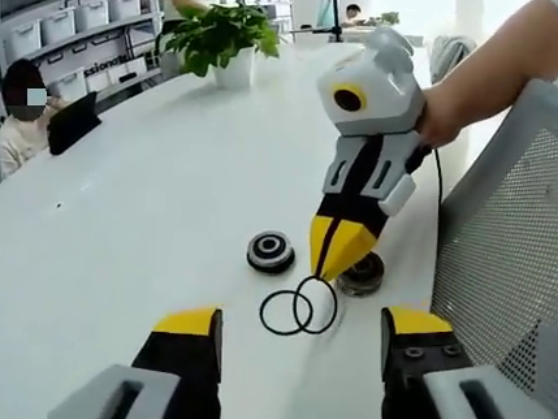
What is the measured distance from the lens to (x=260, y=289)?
245mm

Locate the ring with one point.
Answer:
[297,312]

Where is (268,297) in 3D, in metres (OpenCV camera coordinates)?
(-0.011, 0.078, 0.236)

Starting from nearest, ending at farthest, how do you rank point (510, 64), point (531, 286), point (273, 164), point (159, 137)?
point (531, 286) < point (510, 64) < point (273, 164) < point (159, 137)

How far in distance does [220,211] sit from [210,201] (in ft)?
0.099

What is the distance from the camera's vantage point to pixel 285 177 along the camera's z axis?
1.243ft

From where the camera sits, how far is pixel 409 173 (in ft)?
0.628

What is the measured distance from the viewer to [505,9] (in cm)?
239.7

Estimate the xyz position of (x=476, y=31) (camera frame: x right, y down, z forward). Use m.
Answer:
(3.260, -2.973, 3.004)

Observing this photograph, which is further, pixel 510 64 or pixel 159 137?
pixel 159 137

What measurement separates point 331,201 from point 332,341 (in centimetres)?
11.3

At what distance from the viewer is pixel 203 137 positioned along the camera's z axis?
531mm

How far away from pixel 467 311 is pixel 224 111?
643 mm

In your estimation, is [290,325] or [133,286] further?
[133,286]

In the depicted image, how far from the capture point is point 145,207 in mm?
368

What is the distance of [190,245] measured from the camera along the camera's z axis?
29.9 centimetres

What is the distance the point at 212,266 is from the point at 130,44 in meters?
2.942

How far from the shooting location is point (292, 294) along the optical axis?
0.235 meters
